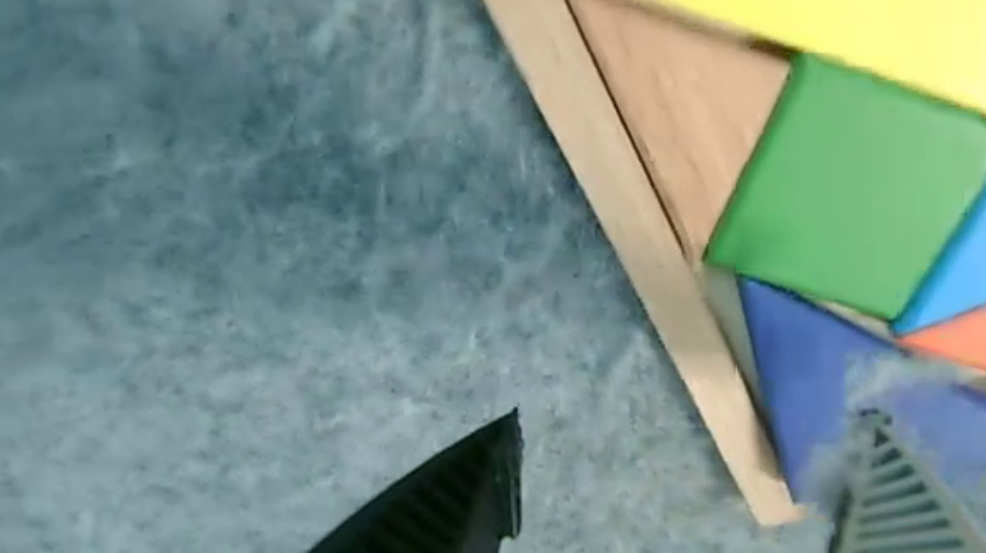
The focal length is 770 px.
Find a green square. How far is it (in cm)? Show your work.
Location: (852, 179)
Edges: (820, 298), (904, 88)
Apparent size = √((904 - 820)² + (298 - 88)²) = 226 px
Real size ≈ 3.4 cm
Distance = focal length × real size / apparent size = 770 × 3.4 / 226 = 11.6 cm
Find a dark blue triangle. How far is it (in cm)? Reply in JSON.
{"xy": [809, 378], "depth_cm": 13.1}
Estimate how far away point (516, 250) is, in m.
0.139
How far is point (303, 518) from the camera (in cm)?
17.6
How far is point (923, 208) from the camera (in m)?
0.119
